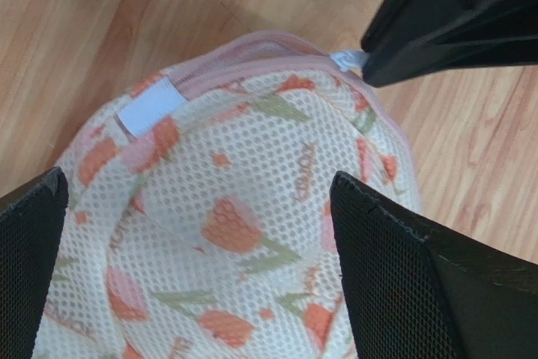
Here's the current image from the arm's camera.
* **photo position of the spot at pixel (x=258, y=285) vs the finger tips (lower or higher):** lower
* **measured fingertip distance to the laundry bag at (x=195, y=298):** 0.058 m
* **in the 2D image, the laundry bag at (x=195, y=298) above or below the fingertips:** below
